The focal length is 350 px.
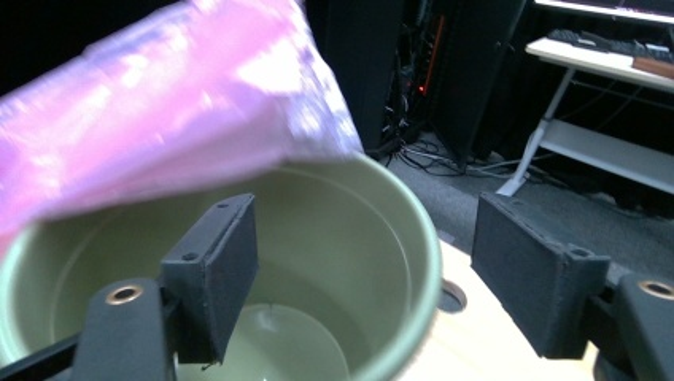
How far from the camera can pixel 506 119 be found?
1836mm

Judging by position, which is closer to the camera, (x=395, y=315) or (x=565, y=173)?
(x=395, y=315)

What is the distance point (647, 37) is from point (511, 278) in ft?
5.824

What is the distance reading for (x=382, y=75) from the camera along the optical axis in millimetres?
1580

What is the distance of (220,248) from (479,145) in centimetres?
204.0

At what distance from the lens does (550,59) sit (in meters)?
1.201

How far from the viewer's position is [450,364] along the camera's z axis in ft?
1.122

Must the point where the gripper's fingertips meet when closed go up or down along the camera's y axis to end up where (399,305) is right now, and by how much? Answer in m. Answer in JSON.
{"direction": "down", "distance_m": 0.060}

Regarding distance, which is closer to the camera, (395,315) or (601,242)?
(395,315)

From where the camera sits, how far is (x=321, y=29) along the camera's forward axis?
1.448m

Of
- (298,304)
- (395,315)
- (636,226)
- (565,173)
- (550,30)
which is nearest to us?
(395,315)

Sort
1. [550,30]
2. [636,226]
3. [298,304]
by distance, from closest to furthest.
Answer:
1. [298,304]
2. [550,30]
3. [636,226]

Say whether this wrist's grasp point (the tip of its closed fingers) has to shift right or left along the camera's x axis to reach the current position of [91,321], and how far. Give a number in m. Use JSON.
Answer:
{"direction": "left", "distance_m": 0.048}

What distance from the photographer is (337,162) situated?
0.270 meters

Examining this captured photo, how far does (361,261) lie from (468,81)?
1.620 meters

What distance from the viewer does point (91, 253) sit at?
213mm

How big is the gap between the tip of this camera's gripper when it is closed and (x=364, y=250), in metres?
0.161

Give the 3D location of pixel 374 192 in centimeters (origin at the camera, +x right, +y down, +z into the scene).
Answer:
(2.9, 0.1, 25.5)

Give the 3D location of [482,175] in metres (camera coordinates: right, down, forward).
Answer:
(0.808, -0.090, 1.893)

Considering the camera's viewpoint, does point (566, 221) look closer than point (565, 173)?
Yes

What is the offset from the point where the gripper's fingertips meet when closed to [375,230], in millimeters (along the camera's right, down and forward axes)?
(21, 21, 144)

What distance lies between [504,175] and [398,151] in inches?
23.56

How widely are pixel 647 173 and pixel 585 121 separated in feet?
1.122

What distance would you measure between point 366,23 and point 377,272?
1.427 metres

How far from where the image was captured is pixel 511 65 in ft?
5.059

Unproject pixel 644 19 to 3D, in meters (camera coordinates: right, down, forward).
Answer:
(1.154, -0.643, 1.285)

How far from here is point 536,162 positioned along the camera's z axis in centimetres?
189.4
